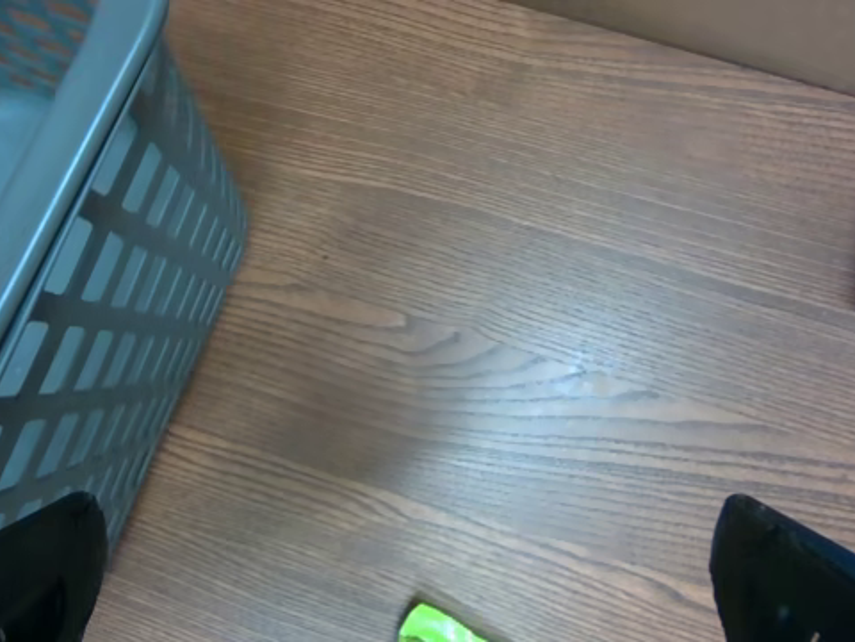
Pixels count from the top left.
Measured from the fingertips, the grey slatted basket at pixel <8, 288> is 12.2 cm away.
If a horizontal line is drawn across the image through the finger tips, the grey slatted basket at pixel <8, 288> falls above it.
